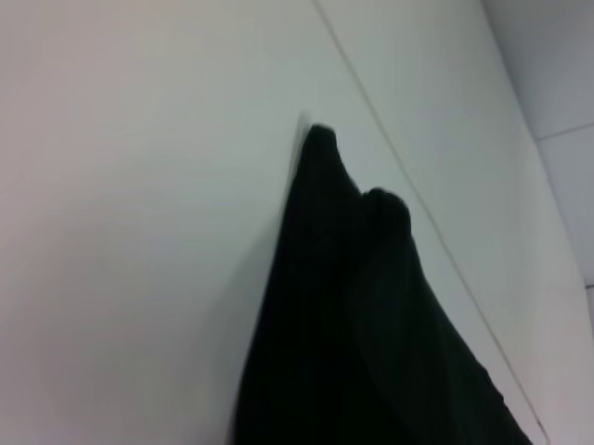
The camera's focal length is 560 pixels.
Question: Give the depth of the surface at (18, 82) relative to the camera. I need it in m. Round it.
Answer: 0.14 metres

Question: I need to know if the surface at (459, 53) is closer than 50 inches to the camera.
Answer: Yes

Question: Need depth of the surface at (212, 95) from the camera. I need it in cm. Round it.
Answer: 21 centimetres

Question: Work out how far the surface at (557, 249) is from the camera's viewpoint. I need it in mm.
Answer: 906 millimetres

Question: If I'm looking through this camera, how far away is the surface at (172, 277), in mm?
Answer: 168 millimetres

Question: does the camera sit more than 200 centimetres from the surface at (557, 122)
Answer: No

